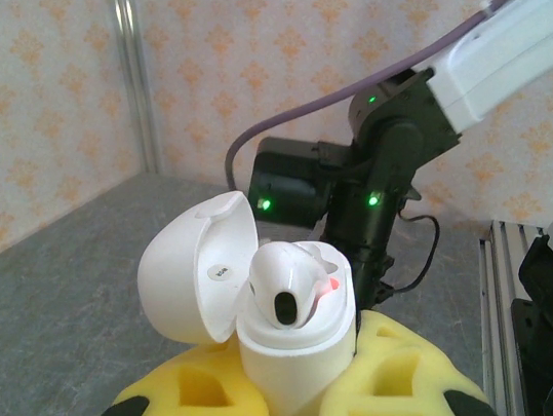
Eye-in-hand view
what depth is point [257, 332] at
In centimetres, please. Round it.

7

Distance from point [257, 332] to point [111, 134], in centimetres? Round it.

86

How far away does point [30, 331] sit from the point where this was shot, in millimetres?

502

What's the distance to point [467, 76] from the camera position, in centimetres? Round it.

26

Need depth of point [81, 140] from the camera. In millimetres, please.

775

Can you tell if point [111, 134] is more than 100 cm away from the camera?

no

